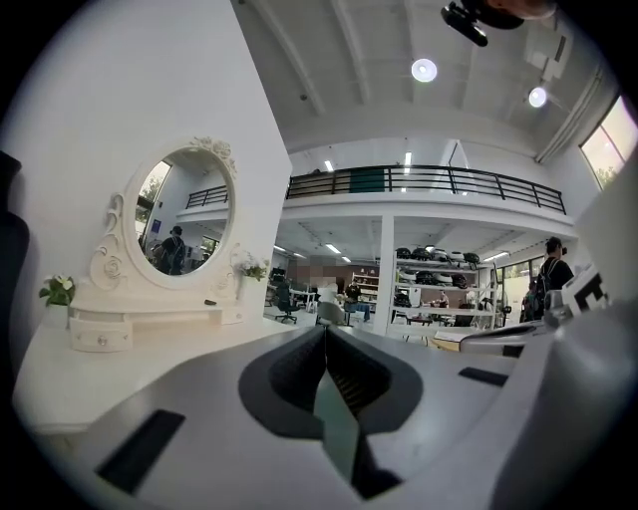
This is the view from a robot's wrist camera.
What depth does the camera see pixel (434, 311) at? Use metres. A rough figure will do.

2.27 metres.

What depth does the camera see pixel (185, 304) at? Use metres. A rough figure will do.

0.47 metres.

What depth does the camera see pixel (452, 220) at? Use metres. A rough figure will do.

2.24 metres.

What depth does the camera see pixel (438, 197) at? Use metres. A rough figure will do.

2.24 metres.

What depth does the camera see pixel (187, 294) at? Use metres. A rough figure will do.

0.51 metres.

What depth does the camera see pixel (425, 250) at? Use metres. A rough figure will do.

2.33 metres.

